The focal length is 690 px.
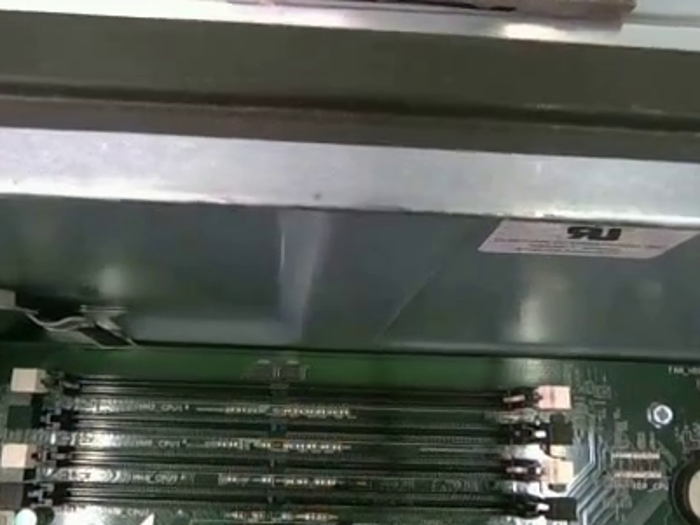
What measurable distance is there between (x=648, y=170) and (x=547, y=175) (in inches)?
0.41

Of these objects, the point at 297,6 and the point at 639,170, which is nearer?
the point at 639,170

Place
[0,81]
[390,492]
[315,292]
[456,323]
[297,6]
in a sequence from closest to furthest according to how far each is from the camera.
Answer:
[0,81] < [315,292] < [456,323] < [390,492] < [297,6]

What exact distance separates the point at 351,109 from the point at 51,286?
0.115 m

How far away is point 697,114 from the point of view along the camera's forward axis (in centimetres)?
7.2

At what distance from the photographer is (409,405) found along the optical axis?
0.211 metres

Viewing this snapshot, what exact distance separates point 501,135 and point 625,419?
176 mm

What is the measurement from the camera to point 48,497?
7.27 inches

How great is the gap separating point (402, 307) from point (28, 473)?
0.113 meters

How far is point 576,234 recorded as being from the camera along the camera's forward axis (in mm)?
108

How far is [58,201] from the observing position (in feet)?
0.218

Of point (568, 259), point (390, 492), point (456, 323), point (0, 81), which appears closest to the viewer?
point (0, 81)

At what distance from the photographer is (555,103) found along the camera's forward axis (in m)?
0.071

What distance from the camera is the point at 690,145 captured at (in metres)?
0.072

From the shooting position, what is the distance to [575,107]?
71 mm

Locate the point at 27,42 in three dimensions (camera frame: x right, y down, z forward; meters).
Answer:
(-0.032, -0.022, 0.067)

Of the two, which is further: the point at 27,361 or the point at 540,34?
the point at 540,34

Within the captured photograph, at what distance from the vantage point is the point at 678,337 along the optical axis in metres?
0.186

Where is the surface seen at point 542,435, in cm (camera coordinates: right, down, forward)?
(5.5, 5.0, 20.0)

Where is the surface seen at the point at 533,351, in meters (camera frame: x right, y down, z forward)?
(0.054, 0.026, 0.206)

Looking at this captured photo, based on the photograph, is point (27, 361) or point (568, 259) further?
point (27, 361)

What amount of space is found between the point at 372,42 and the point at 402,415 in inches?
6.14
